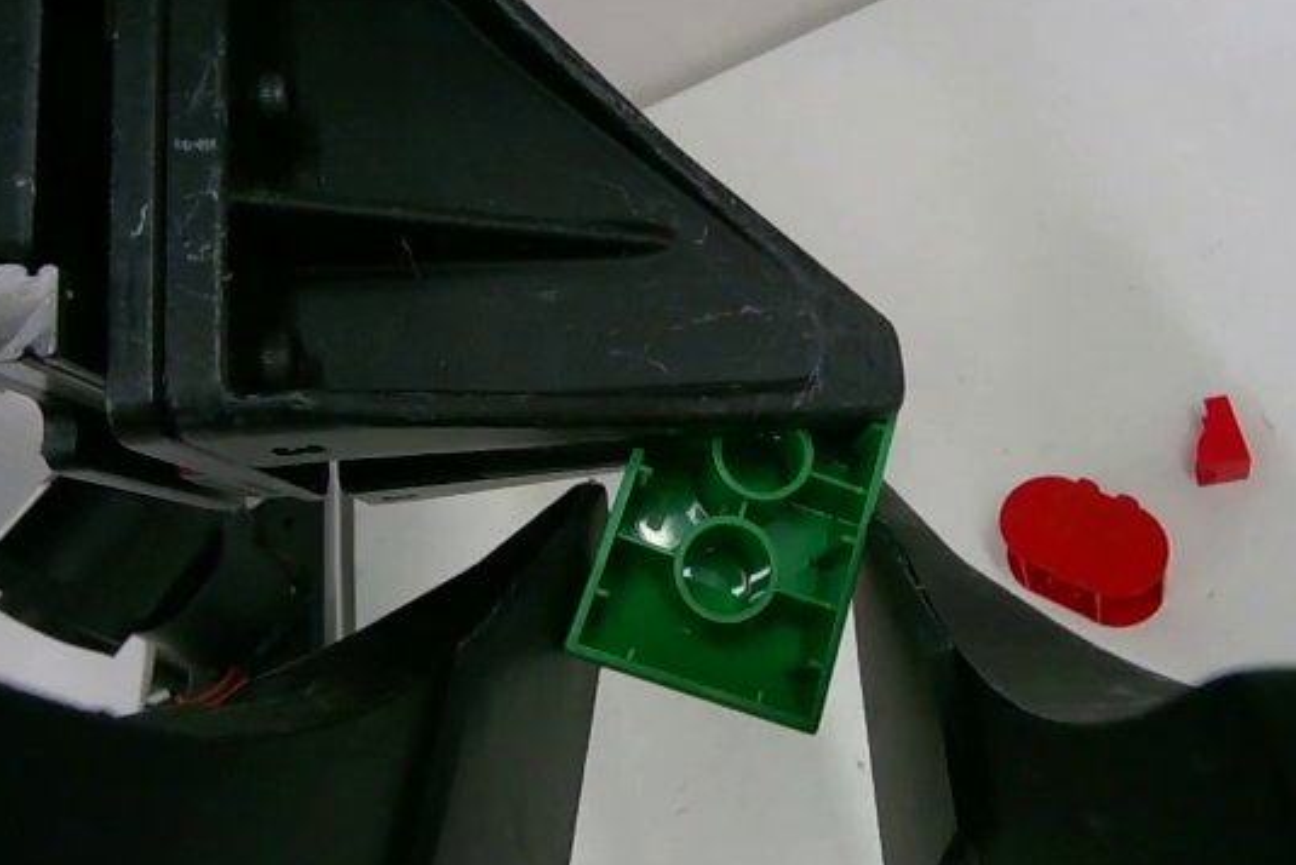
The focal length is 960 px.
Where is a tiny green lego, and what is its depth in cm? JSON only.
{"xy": [725, 570], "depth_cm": 12.0}
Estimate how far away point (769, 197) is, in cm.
56.3
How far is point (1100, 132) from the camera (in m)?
0.514
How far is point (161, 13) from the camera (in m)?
0.097
